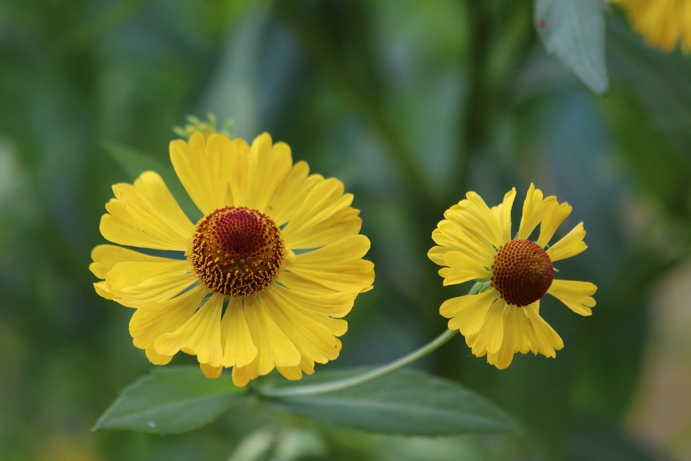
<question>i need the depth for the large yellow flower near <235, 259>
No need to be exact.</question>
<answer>0.21 m.</answer>
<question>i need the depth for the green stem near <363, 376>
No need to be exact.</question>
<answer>0.20 m.</answer>
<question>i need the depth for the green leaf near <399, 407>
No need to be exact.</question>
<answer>0.21 m.</answer>
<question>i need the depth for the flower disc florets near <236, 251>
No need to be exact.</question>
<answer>0.20 m.</answer>
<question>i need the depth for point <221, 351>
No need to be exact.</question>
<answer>0.19 m.</answer>
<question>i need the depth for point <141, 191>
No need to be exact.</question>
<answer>0.20 m.</answer>
